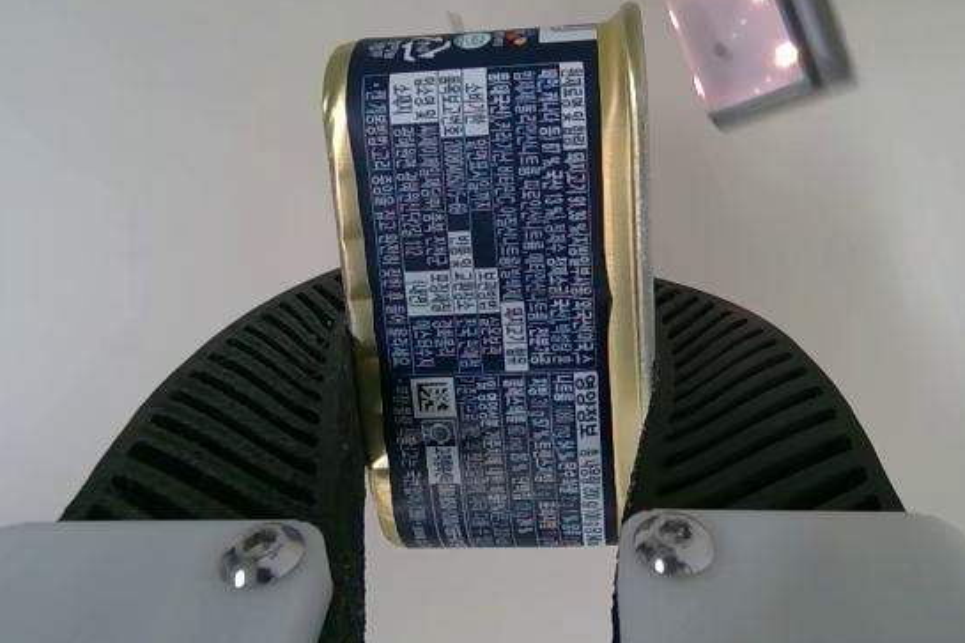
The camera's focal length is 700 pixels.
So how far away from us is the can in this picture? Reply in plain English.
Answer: Its depth is about 9.6 cm.
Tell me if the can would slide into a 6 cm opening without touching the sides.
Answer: yes
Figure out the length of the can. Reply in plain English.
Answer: I'd put the can at 7.7 cm.
